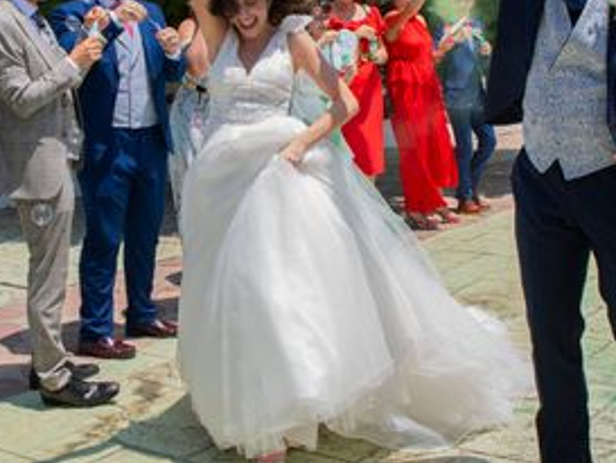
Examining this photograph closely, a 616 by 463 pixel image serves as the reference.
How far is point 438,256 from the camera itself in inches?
307

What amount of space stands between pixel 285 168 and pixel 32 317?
1492 mm

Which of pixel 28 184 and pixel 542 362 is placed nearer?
pixel 542 362

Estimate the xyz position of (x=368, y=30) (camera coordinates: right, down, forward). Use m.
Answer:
(0.44, -1.46, 7.71)

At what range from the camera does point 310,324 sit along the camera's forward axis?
4065mm

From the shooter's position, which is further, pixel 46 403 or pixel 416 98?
pixel 416 98

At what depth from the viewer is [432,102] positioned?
8.77 meters

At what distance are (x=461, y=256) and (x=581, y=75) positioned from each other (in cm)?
430

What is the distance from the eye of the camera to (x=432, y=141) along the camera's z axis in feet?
28.7

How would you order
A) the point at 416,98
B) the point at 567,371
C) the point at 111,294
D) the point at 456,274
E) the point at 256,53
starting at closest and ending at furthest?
1. the point at 567,371
2. the point at 256,53
3. the point at 111,294
4. the point at 456,274
5. the point at 416,98

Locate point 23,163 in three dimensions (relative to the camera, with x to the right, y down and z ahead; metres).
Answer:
(-1.31, -0.32, 4.99)

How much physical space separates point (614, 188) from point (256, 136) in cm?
152

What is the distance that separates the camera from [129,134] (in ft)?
18.6

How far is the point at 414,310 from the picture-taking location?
442cm

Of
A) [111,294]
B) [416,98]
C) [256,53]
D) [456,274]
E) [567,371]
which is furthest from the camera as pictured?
[416,98]

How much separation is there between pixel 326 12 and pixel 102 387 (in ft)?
12.5

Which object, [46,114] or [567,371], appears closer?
[567,371]

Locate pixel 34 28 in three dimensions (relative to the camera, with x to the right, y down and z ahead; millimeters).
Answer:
(-1276, -953, 5031)

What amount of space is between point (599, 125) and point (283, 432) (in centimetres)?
160

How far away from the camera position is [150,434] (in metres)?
4.72

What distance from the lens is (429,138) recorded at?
28.6 feet

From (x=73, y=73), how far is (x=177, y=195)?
234 centimetres

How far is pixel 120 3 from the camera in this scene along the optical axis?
5.49 metres
